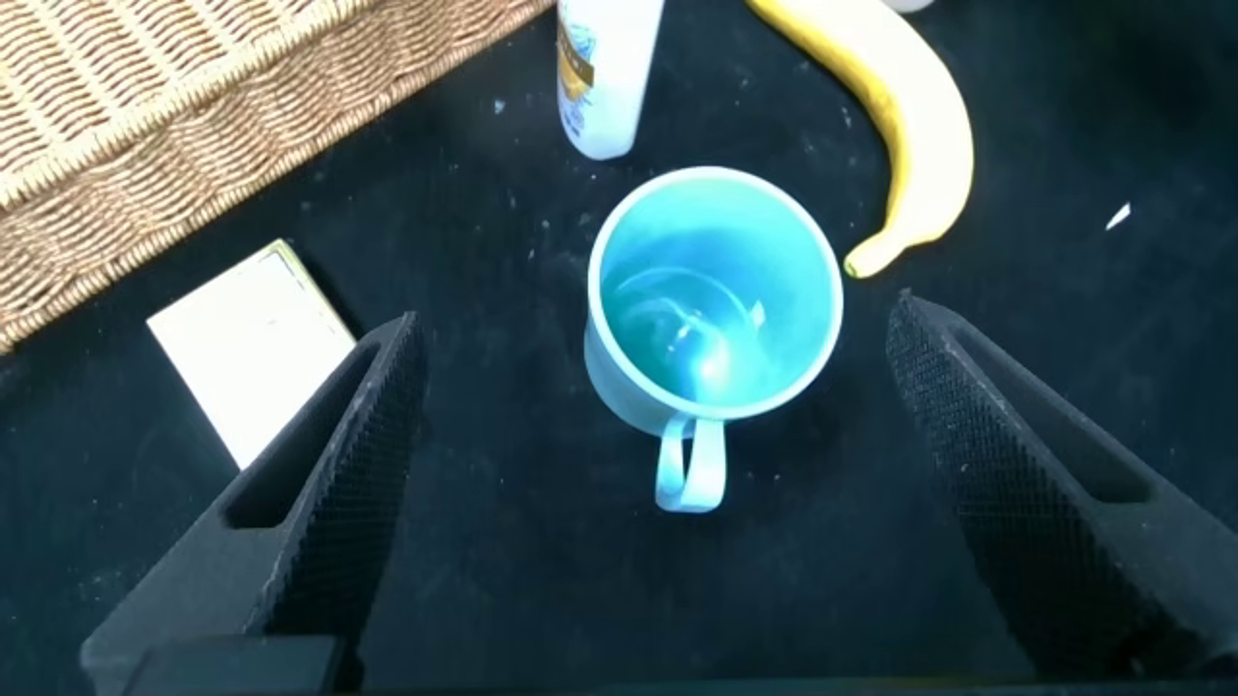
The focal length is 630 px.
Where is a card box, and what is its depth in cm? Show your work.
Position in the image: (246, 358)
Endpoints: (194, 395), (332, 305)
Apparent size = sqrt((332 - 194)^2 + (395 - 305)^2) = 165 px
Actual size: about 6.2 cm
Distance = focal length * actual size / apparent size = 630 * 6.2 / 165 = 23.7 cm
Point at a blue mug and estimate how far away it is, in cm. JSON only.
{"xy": [714, 323], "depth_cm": 26.4}
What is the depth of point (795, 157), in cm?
30.7
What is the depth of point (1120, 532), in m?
0.070
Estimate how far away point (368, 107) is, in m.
0.291
